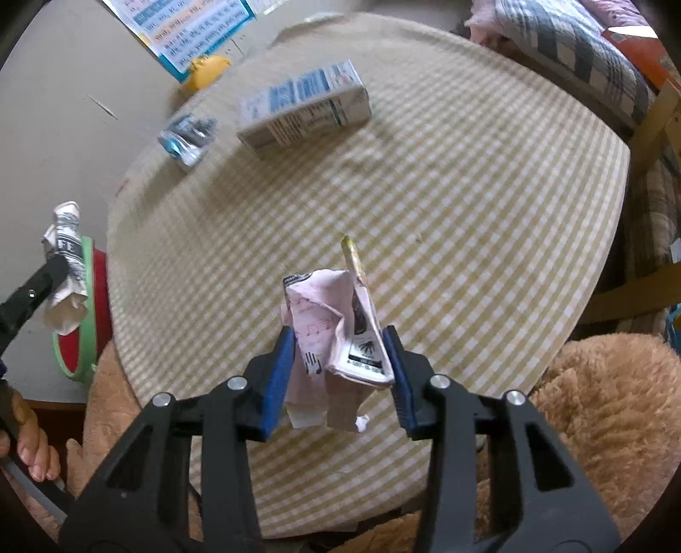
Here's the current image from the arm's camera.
pixel column 258, row 158 z-depth:
8.6 in
pixel column 333, row 240 z-depth:
6.9 in
pixel column 444, row 231 z-depth:
6.1 in
pixel column 461, row 60 z-depth:
7.6 in
pixel column 221, row 116 z-depth:
10.5 in
pixel column 405, row 74 z-depth:
8.0 in
pixel column 164, row 256 z distance from camera:
8.8 in
est. distance pixel column 461, row 60 to pixel column 258, row 158:
9.5 in
